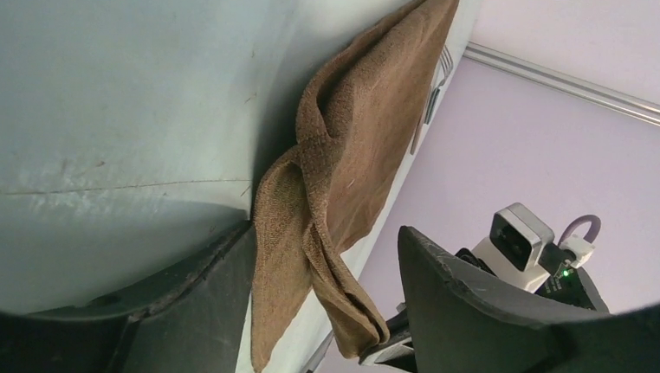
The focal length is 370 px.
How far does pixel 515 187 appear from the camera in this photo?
2.704 feet

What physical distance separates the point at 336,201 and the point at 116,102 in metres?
0.192

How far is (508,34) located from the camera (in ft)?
2.427

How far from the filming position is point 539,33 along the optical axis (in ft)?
2.276

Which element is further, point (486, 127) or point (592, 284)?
point (486, 127)

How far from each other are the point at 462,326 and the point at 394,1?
0.586 ft

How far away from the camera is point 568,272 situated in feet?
1.046

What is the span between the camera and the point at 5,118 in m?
0.054

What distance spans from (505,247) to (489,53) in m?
0.663

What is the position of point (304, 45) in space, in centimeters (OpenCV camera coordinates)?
(-0.9, -4.9, 12.9)

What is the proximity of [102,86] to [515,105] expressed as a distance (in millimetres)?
907

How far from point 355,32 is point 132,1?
0.120 meters

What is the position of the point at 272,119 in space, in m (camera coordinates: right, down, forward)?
(-0.020, -0.023, 0.131)

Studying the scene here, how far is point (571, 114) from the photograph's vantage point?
80.4cm

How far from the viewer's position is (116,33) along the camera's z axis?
0.064 metres

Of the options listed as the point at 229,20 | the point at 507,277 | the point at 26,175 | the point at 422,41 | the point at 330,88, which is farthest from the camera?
the point at 507,277

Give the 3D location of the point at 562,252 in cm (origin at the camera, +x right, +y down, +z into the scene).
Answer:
(17.7, 5.0, 28.3)

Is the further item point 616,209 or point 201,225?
point 616,209

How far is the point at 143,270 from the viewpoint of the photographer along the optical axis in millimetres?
100

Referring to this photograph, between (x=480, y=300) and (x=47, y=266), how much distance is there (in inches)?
3.38

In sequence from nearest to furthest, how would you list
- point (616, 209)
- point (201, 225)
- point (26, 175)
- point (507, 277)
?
1. point (26, 175)
2. point (201, 225)
3. point (507, 277)
4. point (616, 209)

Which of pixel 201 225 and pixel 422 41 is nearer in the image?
pixel 201 225

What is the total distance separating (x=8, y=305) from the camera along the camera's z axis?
0.220ft
